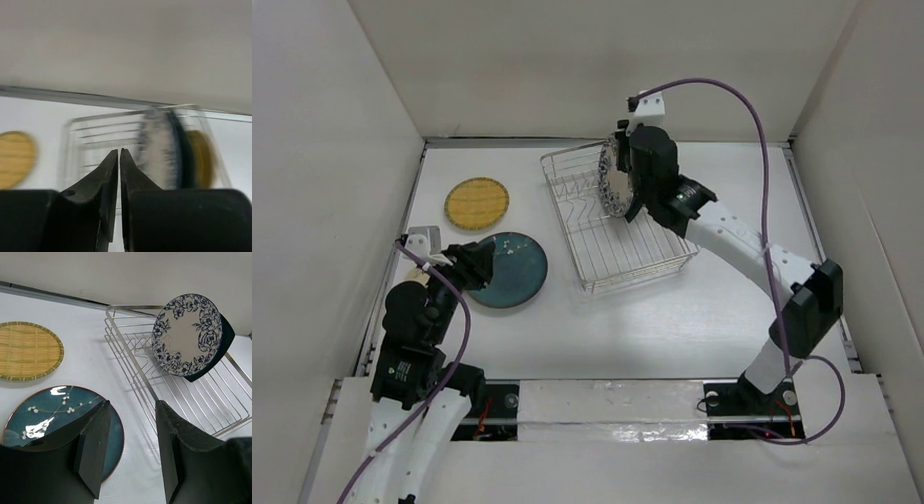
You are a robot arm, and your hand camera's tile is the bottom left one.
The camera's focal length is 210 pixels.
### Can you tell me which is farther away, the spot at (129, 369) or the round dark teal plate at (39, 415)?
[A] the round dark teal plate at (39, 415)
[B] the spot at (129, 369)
B

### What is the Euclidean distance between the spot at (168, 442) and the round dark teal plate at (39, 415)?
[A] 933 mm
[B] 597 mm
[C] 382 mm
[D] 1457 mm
C

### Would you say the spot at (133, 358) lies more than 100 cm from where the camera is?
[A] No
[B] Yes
A

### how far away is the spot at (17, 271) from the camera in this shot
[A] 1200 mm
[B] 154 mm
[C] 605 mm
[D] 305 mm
C

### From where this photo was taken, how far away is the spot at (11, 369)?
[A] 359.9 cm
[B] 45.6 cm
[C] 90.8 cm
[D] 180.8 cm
B

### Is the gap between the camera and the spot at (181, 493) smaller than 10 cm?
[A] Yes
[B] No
A

